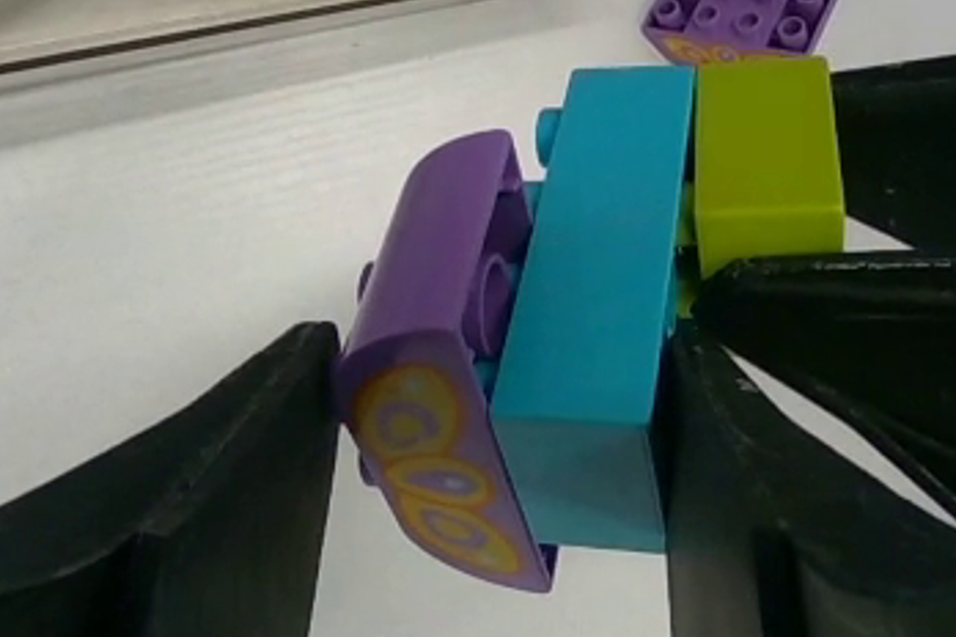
Nudging the lime green brick at <767, 193> so it sits nearer the image's vertical centre line means moving it which way, right or left?
A) left
B) right
Answer: A
Suppose you skip the purple brick at <712, 15> except when it is nearer the camera than the lime green brick at <767, 193>. Do you skip the purple brick at <712, 15>?
A) yes
B) no
Answer: A
To put the lime green brick at <767, 193> at the image centre by turning the camera, should the camera turn left or right?
A) right
B) left
Answer: A
